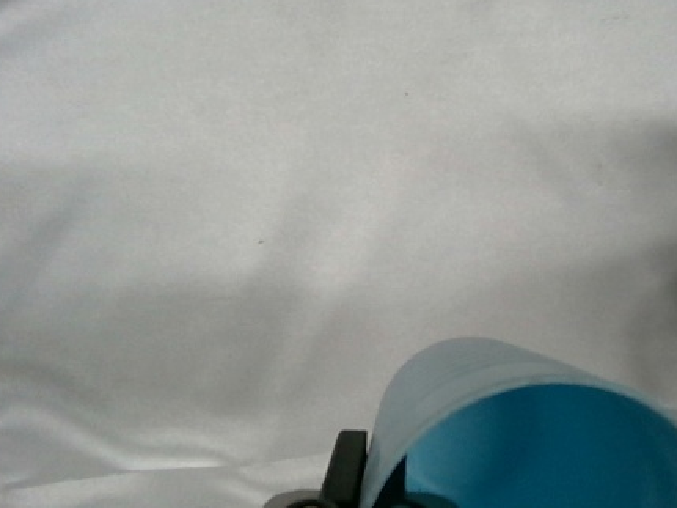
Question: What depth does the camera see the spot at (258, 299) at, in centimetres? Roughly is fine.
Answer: It's 31 centimetres away.

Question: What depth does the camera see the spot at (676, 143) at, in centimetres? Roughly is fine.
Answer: It's 29 centimetres away.

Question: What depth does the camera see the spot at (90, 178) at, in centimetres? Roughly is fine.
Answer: It's 30 centimetres away.

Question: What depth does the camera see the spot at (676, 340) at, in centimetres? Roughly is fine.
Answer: It's 31 centimetres away.

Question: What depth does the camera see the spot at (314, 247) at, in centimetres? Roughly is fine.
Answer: It's 31 centimetres away.

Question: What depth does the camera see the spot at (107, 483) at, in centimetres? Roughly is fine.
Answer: It's 34 centimetres away.

